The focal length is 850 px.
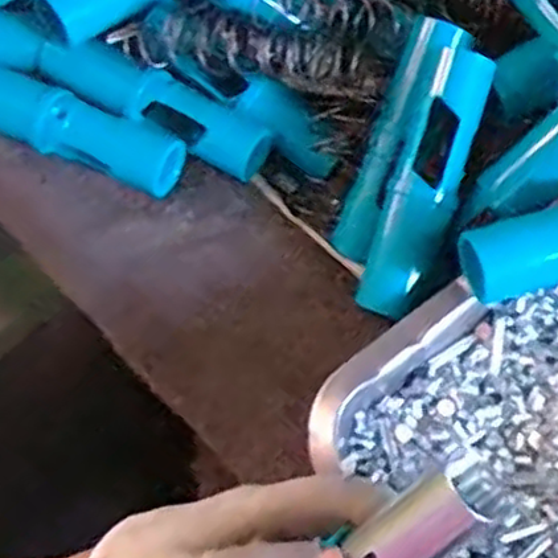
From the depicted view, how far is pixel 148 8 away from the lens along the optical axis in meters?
0.404

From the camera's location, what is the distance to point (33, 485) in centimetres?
71.3

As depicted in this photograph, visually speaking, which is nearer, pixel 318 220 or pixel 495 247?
pixel 495 247

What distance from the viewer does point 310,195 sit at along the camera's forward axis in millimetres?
418

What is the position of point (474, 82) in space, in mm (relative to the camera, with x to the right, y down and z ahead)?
(85, -86, 357)

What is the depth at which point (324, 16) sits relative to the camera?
38.6 centimetres

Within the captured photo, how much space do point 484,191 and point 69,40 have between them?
20.6cm

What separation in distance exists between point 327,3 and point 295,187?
0.091 meters

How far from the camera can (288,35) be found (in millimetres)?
390

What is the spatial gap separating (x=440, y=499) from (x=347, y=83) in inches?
8.12

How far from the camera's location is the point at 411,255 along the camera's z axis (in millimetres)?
364

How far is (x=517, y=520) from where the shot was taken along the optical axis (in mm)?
337

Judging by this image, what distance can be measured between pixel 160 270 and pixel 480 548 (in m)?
0.189

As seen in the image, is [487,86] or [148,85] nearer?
[487,86]

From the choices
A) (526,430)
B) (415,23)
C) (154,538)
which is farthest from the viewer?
(415,23)

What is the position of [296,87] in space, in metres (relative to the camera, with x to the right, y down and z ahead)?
(0.008, -0.091, 0.398)

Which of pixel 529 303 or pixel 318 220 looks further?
pixel 318 220

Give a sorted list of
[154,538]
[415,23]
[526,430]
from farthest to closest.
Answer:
[415,23]
[526,430]
[154,538]

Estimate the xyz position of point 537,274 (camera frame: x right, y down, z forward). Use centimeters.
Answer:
(10.2, -0.2, 32.8)

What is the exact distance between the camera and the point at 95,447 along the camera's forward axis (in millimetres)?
711

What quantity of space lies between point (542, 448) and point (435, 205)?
0.358 feet

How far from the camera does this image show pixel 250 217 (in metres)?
0.404

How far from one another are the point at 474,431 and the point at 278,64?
18.8cm
